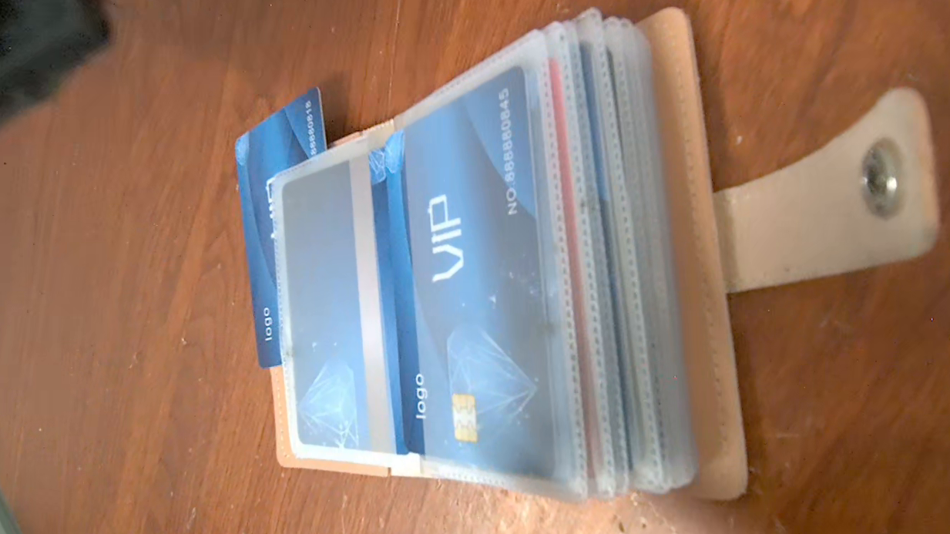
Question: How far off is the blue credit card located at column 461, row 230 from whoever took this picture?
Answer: 124 mm

